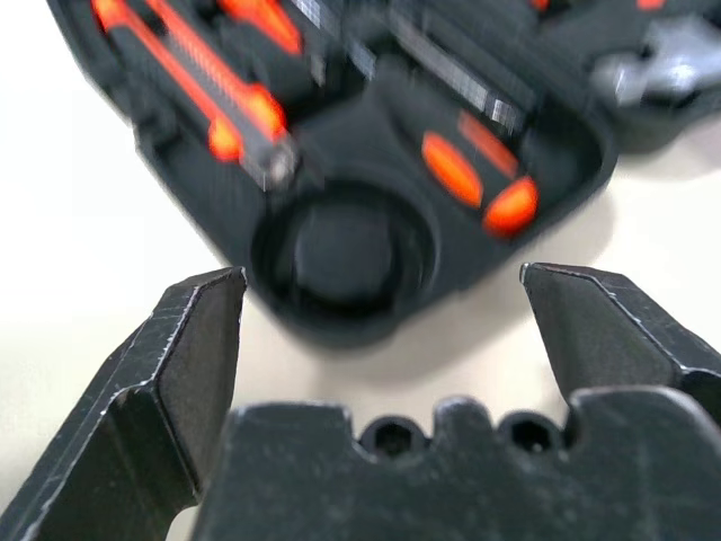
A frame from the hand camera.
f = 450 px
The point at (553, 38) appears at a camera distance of 0.195 m.
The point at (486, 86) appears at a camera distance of 0.189 m.
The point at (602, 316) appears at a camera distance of 0.073 m.
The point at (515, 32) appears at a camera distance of 0.193 m.
